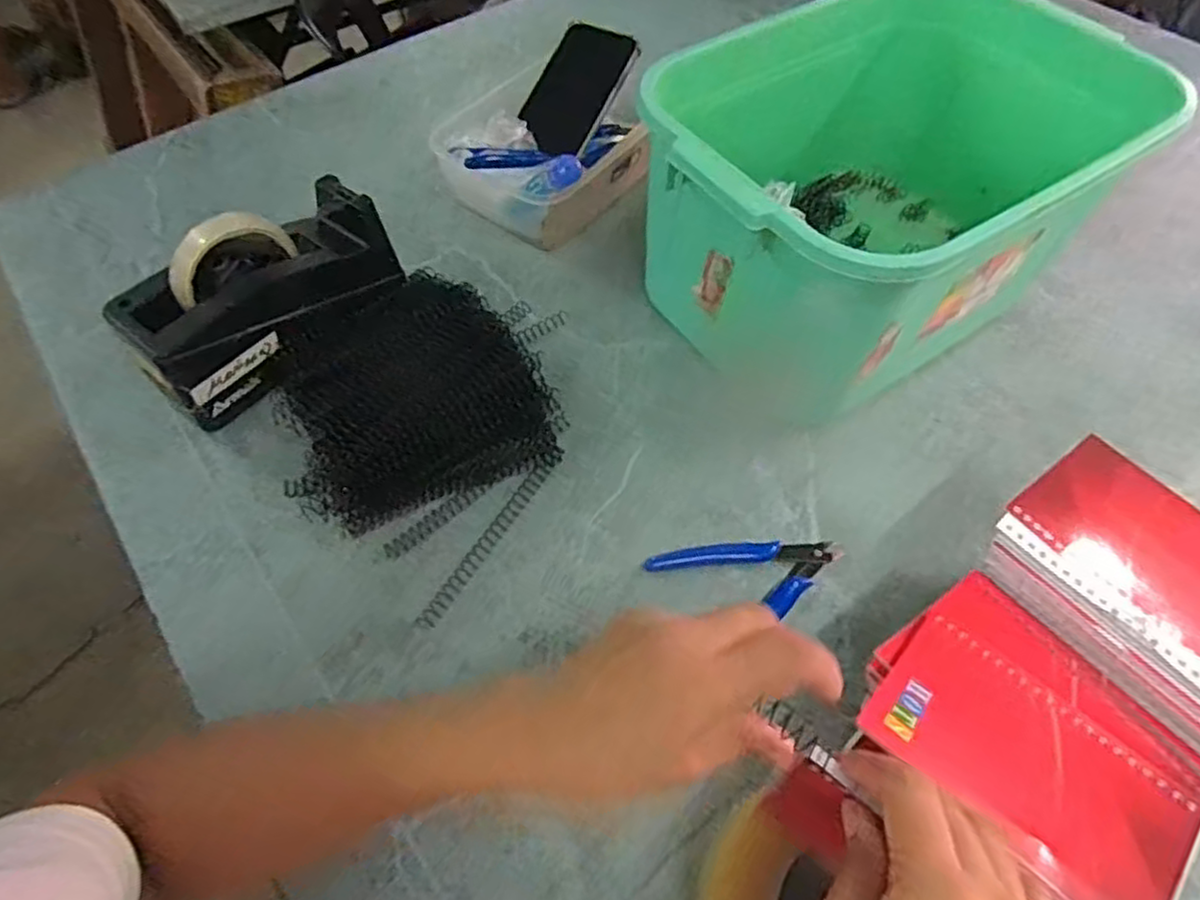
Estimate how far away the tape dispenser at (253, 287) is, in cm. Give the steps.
Opposite edges: (150, 378), (367, 195)
Physical size ~ 22.0 cm
Apparent size = sqrt((367 - 150)**2 + (378 - 195)**2) = 284 px
Focal length ~ 720 px
Depth = focal length * physical size / apparent size = 720 * 22.0 / 284 = 55.8 cm
